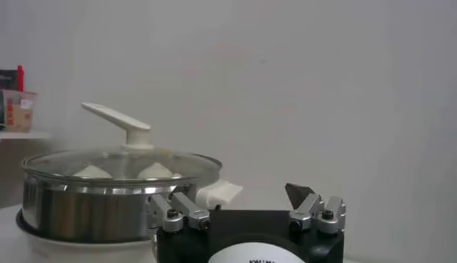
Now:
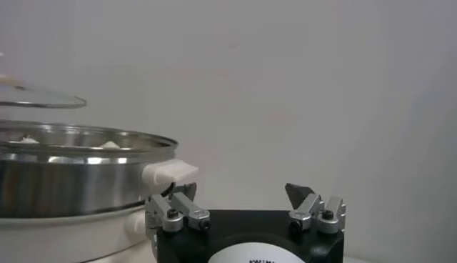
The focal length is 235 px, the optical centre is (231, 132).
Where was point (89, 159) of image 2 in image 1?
[146, 189]
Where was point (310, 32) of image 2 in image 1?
[343, 41]
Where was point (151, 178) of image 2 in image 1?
[204, 202]
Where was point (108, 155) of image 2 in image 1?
[162, 184]
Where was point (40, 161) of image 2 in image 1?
[106, 193]
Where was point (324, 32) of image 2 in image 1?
[358, 39]
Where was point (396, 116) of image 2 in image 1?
[447, 122]
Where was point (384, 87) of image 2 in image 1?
[430, 91]
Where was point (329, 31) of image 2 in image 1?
[363, 38]
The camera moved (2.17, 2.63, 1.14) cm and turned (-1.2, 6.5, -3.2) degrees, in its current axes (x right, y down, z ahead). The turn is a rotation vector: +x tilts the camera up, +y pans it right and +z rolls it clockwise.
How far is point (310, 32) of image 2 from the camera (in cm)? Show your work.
In image 1: (343, 41)
Lens distortion: small
Without the rotation = (343, 41) rotated by (1.2, -6.5, 3.2) degrees = (317, 45)
Shift in y = 45 - 32 = 13 px
Pixels from centre = 45 - 132 = -87 px
Depth = (focal length · move down - pixels from centre · move ahead) / shift = (235 · 2.63 - (-87) · 1.14) / 13 = (618.05 - (-99.18)) / 13 = 717.23 / 13 = 55.2 cm
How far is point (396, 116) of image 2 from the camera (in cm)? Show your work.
In image 1: (447, 122)
Lens distortion: small
Without the rotation = (447, 122) rotated by (1.2, -6.5, 3.2) degrees = (403, 128)
Shift in y = 128 - 116 = 12 px
Pixels from centre = 128 - 132 = -4 px
Depth = (focal length · move down - pixels from centre · move ahead) / shift = (235 · 2.63 - (-4) · 1.14) / 12 = (618.05 - (-4.56)) / 12 = 622.61 / 12 = 51.9 cm
